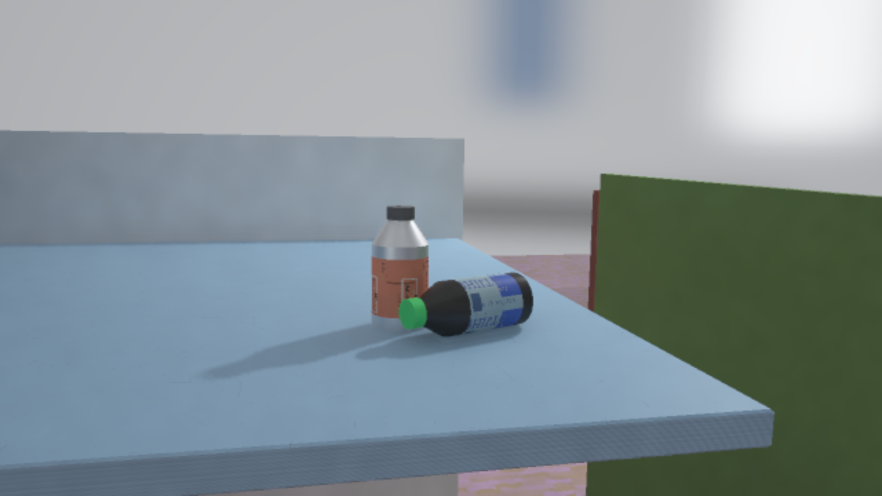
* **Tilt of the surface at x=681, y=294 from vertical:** 0 degrees
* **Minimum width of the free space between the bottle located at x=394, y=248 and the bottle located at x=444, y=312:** 5mm
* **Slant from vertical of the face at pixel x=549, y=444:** 0 degrees
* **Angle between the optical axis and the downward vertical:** 82 degrees
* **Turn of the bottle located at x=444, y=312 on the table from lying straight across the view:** 36 degrees
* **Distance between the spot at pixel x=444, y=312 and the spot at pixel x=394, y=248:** 85mm
